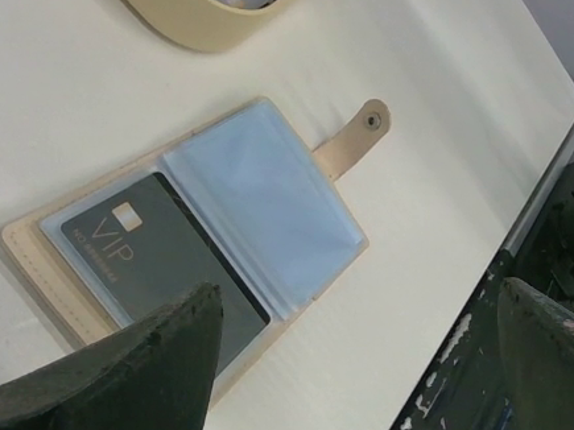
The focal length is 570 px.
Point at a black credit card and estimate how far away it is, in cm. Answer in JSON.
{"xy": [140, 240], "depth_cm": 23.5}
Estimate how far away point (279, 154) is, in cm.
29.8
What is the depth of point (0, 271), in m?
0.205
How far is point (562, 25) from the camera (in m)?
0.691
